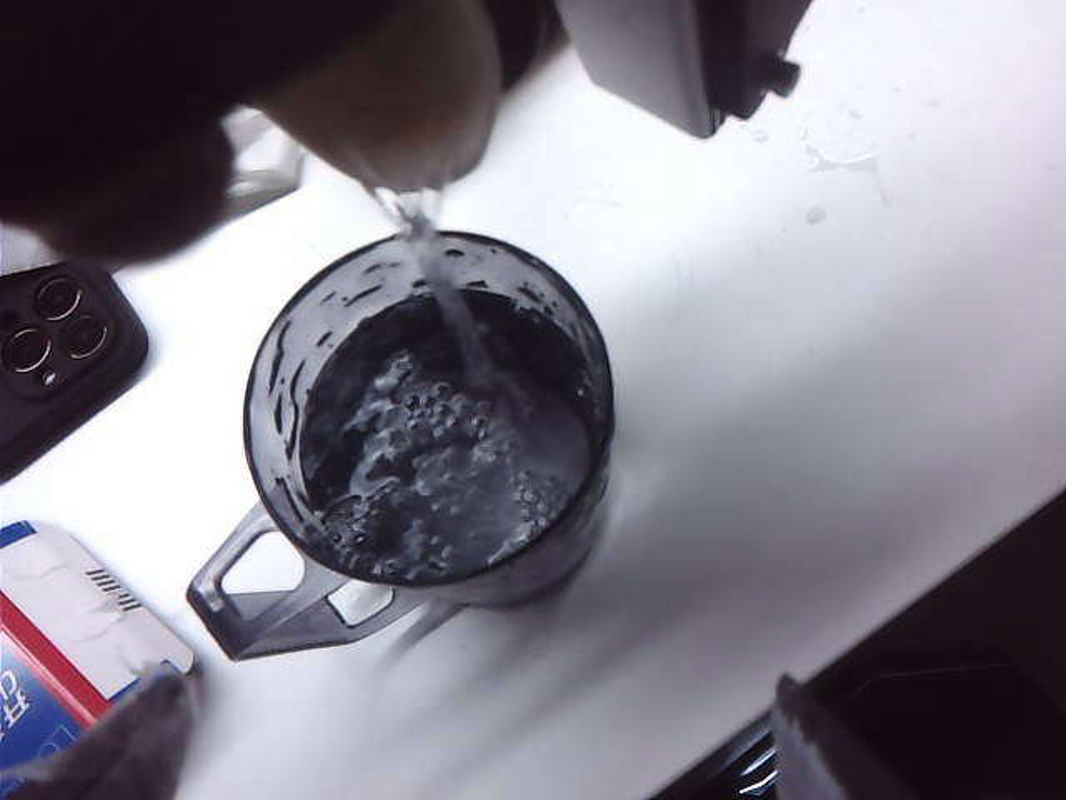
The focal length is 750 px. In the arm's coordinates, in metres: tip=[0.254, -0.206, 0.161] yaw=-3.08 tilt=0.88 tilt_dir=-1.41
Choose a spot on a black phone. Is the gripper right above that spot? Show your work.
Black phone: at (72, 334)
Where the gripper would land: (566, 702)
Offset right in the image: about -0.170 m
Offset up in the image: about 0.115 m
Image right, in the arm's axes = (cos(yaw), sin(yaw)) = (cos(-3.08), sin(-3.08)) = (-0.998, -0.062)
Image up, in the arm's axes = (-sin(yaw), cos(yaw)) = (0.062, -0.998)
Move = offset right * image right + offset up * image up = -0.170 * (-0.998, -0.062) + 0.115 * (0.062, -0.998) = (0.177, -0.104) m
Goal = tip + move = (0.254, -0.206) + (0.177, -0.104) = (0.431, -0.310) m
Distance to move = sqrt(0.177^2 + (-0.104)^2) = 0.205 m
Lined up (within 0.02 m)? 0.205 >= 0.02, so no
